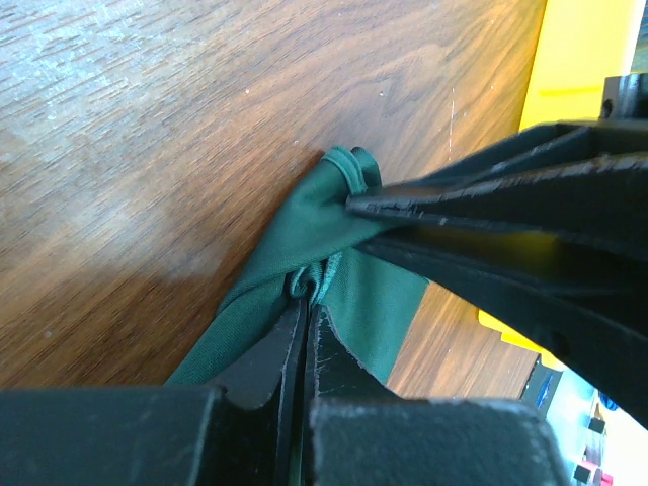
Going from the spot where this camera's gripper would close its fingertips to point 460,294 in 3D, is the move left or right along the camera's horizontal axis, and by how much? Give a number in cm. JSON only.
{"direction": "right", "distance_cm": 4.8}

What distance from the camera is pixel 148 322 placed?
4.55 inches

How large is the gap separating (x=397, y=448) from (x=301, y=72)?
13.6 cm

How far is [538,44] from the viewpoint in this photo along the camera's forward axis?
0.297 metres

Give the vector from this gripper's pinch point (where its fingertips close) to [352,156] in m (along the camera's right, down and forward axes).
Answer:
(0.017, -0.059, 0.005)

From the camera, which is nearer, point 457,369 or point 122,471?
point 122,471

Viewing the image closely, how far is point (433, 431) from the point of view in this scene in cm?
3.2

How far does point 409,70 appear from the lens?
187mm

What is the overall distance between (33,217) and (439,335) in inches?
8.96

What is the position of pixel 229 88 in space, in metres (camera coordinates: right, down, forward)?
(-0.031, -0.049, 0.122)

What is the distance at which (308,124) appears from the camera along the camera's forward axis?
0.484ft

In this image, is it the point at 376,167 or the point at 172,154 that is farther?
the point at 376,167

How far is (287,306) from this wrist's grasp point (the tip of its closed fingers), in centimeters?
1.2

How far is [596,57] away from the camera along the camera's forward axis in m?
0.261

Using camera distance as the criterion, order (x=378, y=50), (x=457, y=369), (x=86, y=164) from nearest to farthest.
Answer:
(x=86, y=164) < (x=378, y=50) < (x=457, y=369)

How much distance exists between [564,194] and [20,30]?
0.125 m

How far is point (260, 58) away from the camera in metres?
0.128

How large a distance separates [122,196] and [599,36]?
0.310m

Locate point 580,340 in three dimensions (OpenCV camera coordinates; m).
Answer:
(0.060, 0.023, 0.094)

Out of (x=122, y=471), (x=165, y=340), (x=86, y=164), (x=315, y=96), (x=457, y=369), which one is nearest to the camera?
(x=122, y=471)

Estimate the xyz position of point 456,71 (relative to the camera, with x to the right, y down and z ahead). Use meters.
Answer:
(0.070, -0.097, 0.218)

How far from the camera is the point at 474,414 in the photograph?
32 millimetres

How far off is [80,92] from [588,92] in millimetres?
296

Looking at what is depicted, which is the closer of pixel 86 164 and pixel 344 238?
pixel 86 164

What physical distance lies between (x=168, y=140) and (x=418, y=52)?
13.5 centimetres

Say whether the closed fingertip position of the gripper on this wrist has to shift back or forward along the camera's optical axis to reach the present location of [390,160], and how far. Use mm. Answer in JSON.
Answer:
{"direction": "forward", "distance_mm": 39}

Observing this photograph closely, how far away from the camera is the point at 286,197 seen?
145mm
